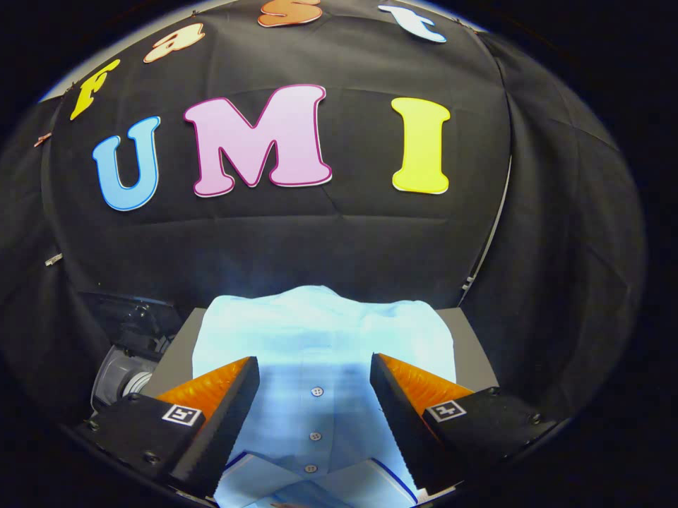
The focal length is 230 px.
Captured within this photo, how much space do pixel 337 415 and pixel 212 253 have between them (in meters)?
0.600

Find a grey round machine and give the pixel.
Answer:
(122, 377)

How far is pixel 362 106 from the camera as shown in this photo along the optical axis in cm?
43.3

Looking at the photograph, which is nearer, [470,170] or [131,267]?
[470,170]

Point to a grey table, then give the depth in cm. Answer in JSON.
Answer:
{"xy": [175, 353], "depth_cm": 19.9}

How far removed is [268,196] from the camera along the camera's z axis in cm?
53.2

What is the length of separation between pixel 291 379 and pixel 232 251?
51.4 cm

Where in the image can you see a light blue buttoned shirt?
(320, 331)

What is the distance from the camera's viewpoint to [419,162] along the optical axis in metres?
0.508

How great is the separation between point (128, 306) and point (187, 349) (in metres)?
0.231

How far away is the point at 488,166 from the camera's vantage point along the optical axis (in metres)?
0.513

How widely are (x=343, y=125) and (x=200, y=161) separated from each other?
0.368 meters

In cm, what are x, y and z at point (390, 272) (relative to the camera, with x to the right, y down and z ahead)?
(15.1, 6.1, 65.7)

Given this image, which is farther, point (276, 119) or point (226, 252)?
point (226, 252)

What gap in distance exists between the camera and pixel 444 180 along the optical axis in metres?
0.533

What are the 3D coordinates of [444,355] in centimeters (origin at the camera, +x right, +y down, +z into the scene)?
(10.6, 11.2, 18.9)

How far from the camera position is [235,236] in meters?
0.574

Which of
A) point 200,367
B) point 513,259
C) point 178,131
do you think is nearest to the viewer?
point 200,367

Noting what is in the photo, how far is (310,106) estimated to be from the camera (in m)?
0.427

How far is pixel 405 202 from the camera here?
1.825ft
